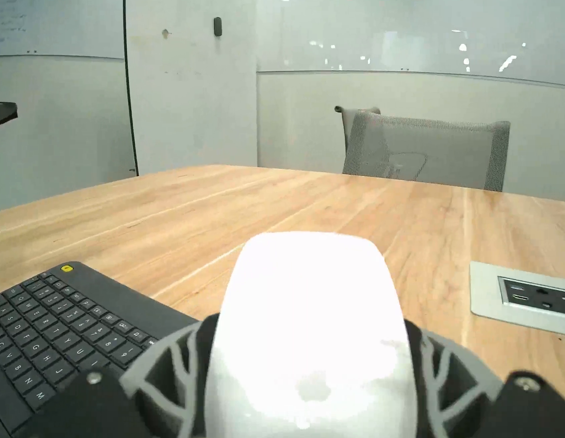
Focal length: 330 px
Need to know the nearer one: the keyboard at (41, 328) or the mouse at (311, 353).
The mouse.

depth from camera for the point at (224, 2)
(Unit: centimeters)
233 centimeters.

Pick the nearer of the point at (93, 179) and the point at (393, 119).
The point at (393, 119).

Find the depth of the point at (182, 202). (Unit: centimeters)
61 centimeters.

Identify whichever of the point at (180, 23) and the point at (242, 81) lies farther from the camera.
The point at (242, 81).

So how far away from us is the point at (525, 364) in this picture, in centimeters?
20 centimeters.

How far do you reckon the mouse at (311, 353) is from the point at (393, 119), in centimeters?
98 centimeters.

